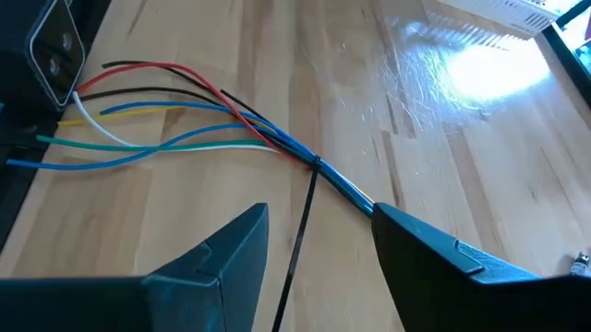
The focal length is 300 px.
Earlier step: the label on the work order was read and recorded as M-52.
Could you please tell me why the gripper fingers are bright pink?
The gripper fingers are actually dark, close to black, rather than bright pink.
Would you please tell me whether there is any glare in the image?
Yes, there is a bright patch of glare on the surface towards the upper right.
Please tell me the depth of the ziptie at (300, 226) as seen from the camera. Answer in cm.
The ziptie at (300, 226) sits about 19.7 cm away.
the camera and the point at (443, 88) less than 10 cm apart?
Nope
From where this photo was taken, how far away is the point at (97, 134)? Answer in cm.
It's 17.1 cm away.
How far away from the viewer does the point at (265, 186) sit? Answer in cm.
It's about 20.0 cm away.
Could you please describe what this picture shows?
A bundle of colourful wires held by a dark zip tie lies on a wooden surface, with two dark gripper fingers in the foreground.
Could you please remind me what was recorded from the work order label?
The work order label was recorded as M-52.
